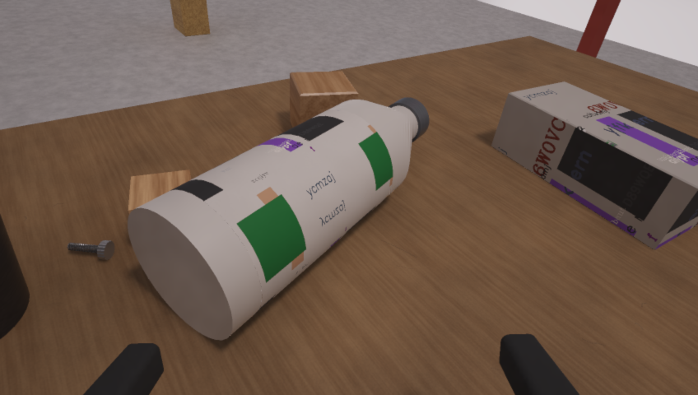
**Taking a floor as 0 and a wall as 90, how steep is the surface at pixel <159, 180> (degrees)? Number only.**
0

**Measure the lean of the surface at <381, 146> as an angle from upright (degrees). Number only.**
42

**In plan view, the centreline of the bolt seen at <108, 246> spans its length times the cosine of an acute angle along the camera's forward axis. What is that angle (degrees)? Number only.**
90

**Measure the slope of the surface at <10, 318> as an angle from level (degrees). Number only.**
85

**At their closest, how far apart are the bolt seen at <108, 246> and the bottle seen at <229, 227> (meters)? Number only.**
0.034

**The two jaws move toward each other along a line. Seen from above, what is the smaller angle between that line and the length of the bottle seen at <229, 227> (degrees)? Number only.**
55

